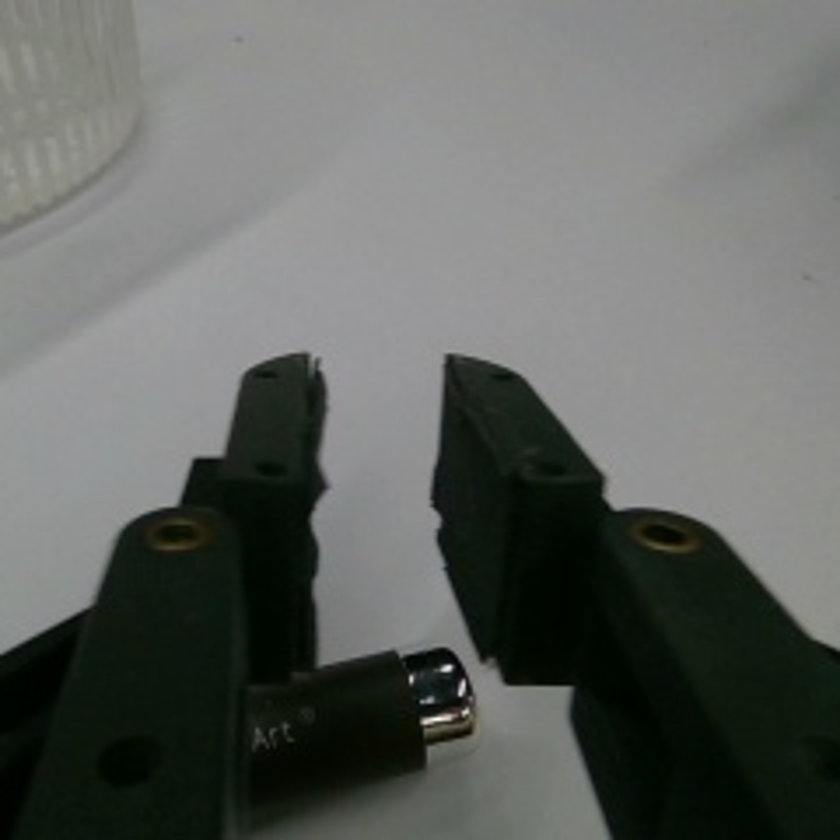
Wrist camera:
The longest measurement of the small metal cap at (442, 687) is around 1.4 cm.
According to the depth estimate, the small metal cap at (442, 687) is 11.8 cm from the camera.
